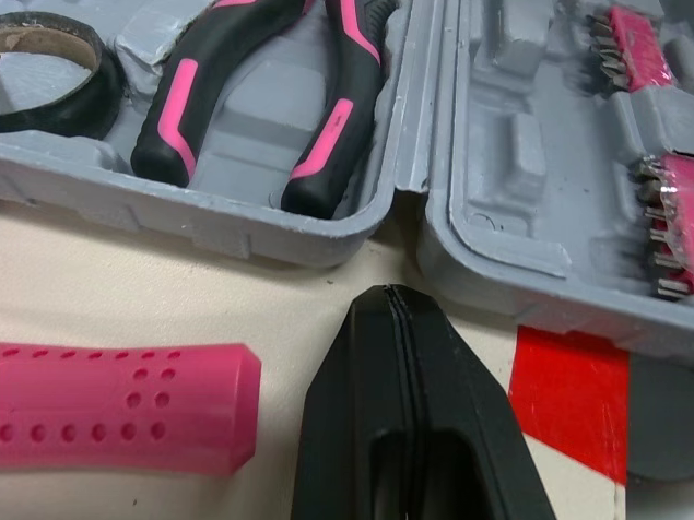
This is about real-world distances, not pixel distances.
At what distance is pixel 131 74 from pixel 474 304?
0.329ft

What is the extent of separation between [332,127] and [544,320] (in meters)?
0.063

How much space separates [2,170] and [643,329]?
0.129 metres

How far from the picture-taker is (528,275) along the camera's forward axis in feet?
0.264

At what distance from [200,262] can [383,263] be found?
42mm

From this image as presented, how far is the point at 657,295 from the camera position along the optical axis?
10.1 cm

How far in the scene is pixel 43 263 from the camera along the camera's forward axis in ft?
0.309

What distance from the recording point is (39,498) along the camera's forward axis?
77 mm

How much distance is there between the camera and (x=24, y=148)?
0.274ft

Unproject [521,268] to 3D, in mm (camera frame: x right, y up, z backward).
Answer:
(33, -2, -81)

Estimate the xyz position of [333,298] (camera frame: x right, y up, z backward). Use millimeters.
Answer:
(-3, -9, -99)

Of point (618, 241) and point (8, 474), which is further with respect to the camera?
point (618, 241)

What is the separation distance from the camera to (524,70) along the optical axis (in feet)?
0.429

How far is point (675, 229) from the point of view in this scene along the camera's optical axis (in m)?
0.101

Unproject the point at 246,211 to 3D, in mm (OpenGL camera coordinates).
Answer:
(-18, 9, -79)

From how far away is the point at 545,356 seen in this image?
0.319 ft

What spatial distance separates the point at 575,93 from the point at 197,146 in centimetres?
11.8

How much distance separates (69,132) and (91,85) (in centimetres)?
1.2

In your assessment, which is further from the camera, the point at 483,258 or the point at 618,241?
the point at 618,241

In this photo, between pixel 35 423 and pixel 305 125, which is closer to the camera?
pixel 35 423

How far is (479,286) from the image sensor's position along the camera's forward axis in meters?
0.084
